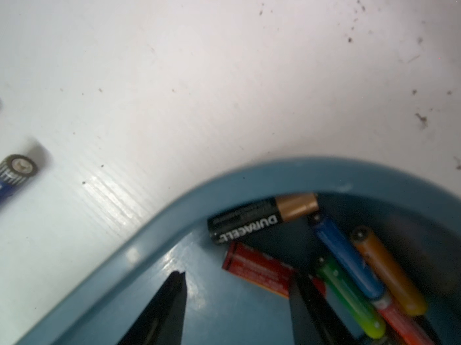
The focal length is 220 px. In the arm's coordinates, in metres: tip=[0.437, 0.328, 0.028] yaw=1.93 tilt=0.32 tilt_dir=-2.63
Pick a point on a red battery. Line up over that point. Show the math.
Red battery: at (257, 268)
Spot straight below the gripper: (233, 272)
Gap right in the picture ≈ 0.011 m
Gap up in the picture ≈ 0.002 m
Picture right, in the arm's axes = (cos(yaw), sin(yaw)) = (cos(1.93), sin(1.93)) = (-0.352, 0.936)
Picture up, in the arm's axes = (-sin(yaw), cos(yaw)) = (-0.936, -0.352)
Move = gap right × picture right + gap up × picture up = 0.011 × (-0.352, 0.936) + 0.002 × (-0.936, -0.352) = (-0.006, 0.010) m
Goal = tip + move = (0.437, 0.328) + (-0.006, 0.010) = (0.431, 0.338) m
Distance to move = √((-0.006)² + 0.010²) = 0.012 m
Lined up before the move (within 0.02 m)? 0.012 < 0.02, so yes
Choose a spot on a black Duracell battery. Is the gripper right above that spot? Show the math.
Black Duracell battery: at (261, 221)
Spot straight below the gripper: (233, 272)
Gap right in the picture ≈ 0.012 m
Gap up in the picture ≈ 0.024 m
Picture right, in the arm's axes = (cos(yaw), sin(yaw)) = (cos(1.93), sin(1.93)) = (-0.352, 0.936)
Picture up, in the arm's axes = (-sin(yaw), cos(yaw)) = (-0.936, -0.352)
Move = gap right × picture right + gap up × picture up = 0.012 × (-0.352, 0.936) + 0.024 × (-0.936, -0.352) = (-0.027, 0.003) m
Goal = tip + move = (0.437, 0.328) + (-0.027, 0.003) = (0.410, 0.331) m
Distance to move = √((-0.027)² + 0.003²) = 0.027 m
Lined up (within 0.02 m)? 0.027 ≥ 0.02, so no
